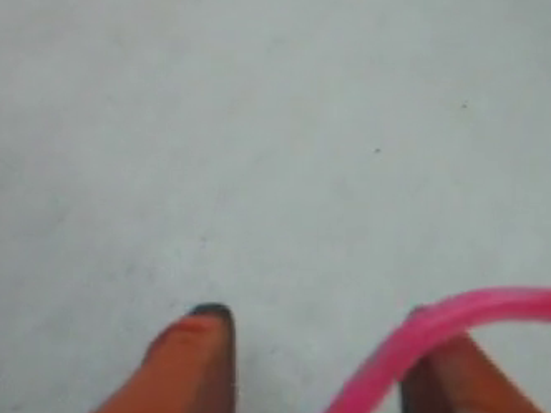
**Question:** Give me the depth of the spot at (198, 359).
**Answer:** Approx. 9.8 cm.

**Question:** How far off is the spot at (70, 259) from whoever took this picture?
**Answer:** Approx. 27.5 cm.

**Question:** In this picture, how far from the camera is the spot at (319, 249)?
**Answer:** Approx. 28.9 cm.

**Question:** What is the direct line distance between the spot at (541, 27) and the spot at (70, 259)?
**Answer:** Approx. 21.9 cm.

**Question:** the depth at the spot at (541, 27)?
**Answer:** Approx. 34.8 cm.

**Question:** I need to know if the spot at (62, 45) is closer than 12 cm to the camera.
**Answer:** Nope.

